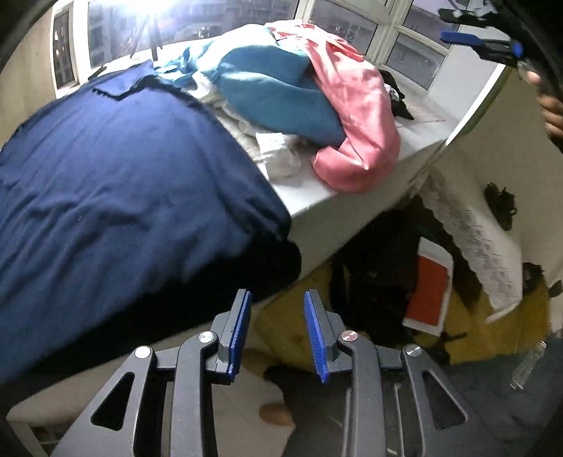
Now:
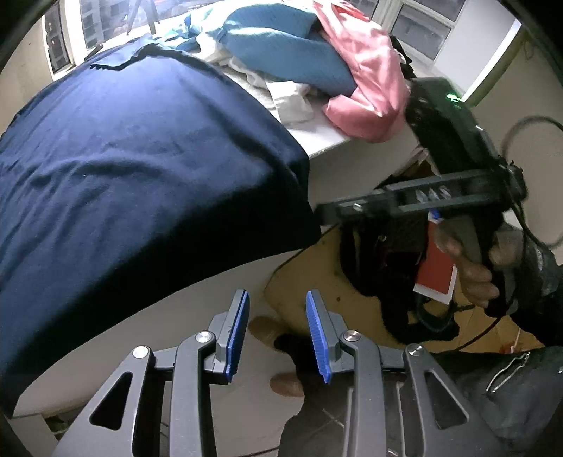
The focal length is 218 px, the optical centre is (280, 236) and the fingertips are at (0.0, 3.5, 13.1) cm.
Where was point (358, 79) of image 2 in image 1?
[347, 130]
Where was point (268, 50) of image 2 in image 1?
[259, 98]
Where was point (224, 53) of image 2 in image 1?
[218, 96]
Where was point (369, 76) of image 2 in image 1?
[359, 126]
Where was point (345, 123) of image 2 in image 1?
[332, 177]
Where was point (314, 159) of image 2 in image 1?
[297, 218]
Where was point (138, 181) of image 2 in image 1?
[131, 233]
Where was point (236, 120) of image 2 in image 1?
[224, 175]
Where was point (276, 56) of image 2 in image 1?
[267, 104]
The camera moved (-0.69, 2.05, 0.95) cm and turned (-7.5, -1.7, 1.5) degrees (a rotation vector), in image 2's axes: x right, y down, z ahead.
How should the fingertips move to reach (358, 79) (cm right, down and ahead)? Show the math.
Match in image 1: (347, 130)
Lens distortion: too large to triangulate
Depth by eye ≈ 14.6 cm
Right of the camera ≈ 6.9 cm
Down from the camera ≈ -13.8 cm
From the fingertips = (right, down, depth) − fingertips = (6.9, -13.8, 14.6) − (0.0, 3.5, 13.1) = (6.9, -17.3, 1.5) cm
Would the fingertips close on that exact spot? no
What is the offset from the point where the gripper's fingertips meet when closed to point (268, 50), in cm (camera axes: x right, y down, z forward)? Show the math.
Match in image 1: (259, 98)
Lens distortion: too large to triangulate
Depth by eye ≈ 14.4 cm
Right of the camera ≈ -1.1 cm
Down from the camera ≈ -17.0 cm
From the fingertips = (right, down, depth) − fingertips = (-1.1, -17.0, 14.4) − (0.0, 3.5, 13.1) = (-1.1, -20.5, 1.3) cm
Would the fingertips close on that exact spot? no
